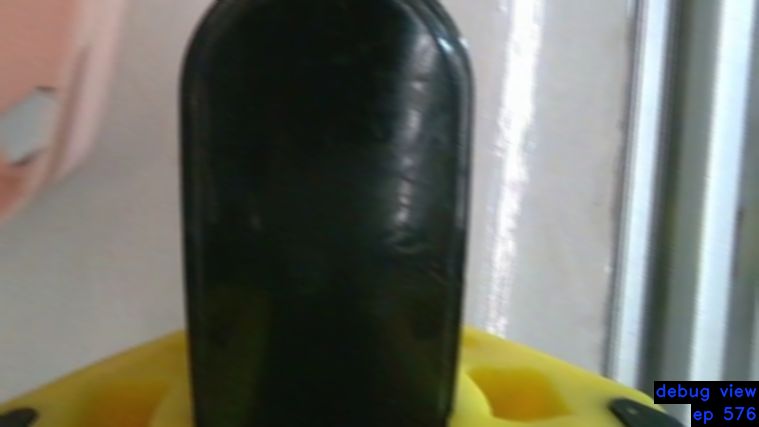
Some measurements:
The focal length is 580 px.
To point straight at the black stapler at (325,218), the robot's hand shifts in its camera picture up.
